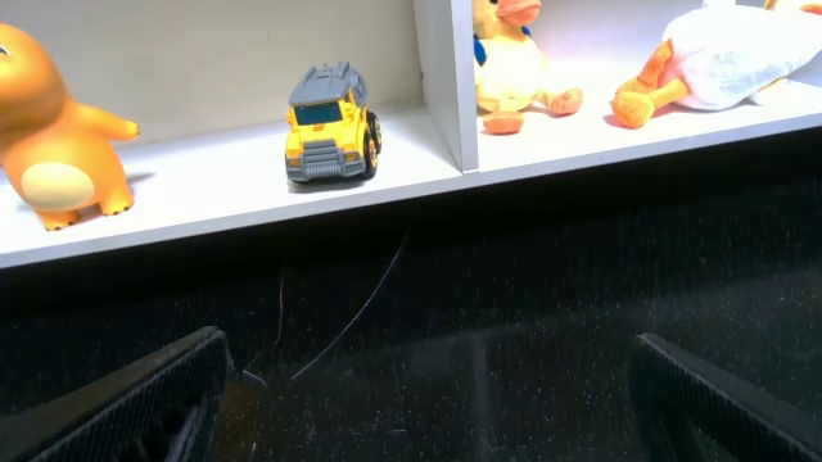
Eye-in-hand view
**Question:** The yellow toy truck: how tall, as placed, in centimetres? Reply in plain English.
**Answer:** I'd say 6.9 centimetres.

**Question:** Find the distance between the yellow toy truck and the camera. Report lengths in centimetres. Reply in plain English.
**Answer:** Depth: 29.0 centimetres.

